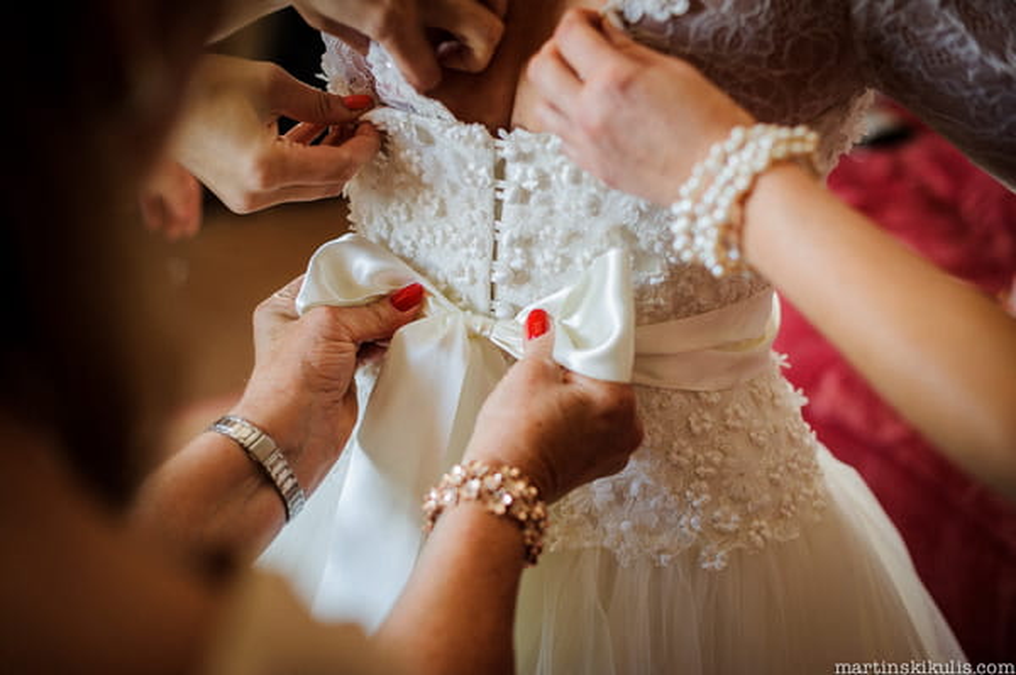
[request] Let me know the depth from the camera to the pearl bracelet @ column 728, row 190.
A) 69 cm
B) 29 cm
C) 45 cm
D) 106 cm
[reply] A)
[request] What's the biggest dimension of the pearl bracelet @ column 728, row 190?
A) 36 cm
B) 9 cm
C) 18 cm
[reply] B)
